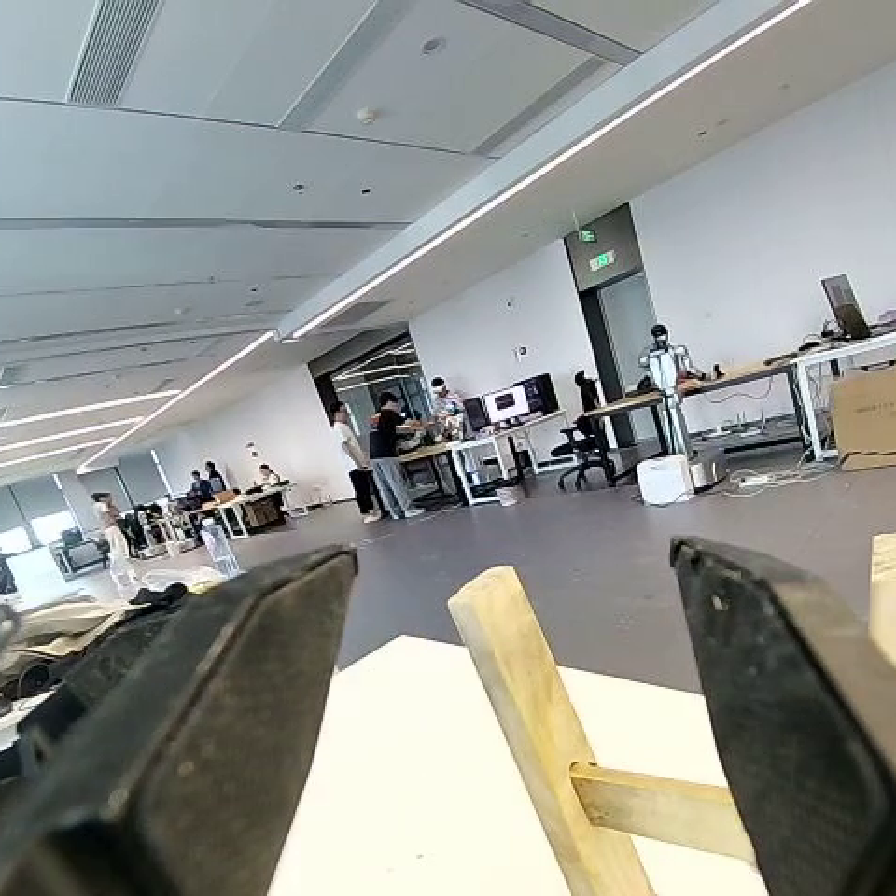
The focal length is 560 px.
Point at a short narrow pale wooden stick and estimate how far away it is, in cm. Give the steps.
Location: (546, 760)
Endpoints: (514, 756), (581, 727)
Span in pixels = √((581 − 514)² + (756 − 727)²) = 73 px
Real span ≈ 2.5 cm
Depth = focal length × real span ÷ span in pixels = 560 × 2.5 ÷ 73 = 19.2 cm
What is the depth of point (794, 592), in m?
0.07
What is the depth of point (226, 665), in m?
0.06
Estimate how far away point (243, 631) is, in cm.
6.5
